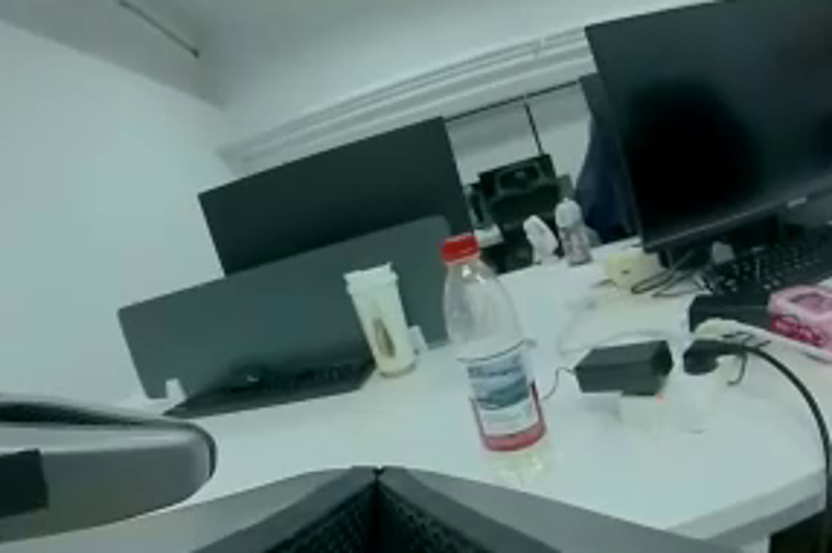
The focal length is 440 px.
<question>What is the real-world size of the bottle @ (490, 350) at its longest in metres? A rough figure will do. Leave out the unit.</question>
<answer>0.19</answer>
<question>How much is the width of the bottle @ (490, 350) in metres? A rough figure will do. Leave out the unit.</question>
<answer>0.06</answer>
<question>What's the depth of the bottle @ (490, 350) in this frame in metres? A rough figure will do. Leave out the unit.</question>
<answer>0.36</answer>
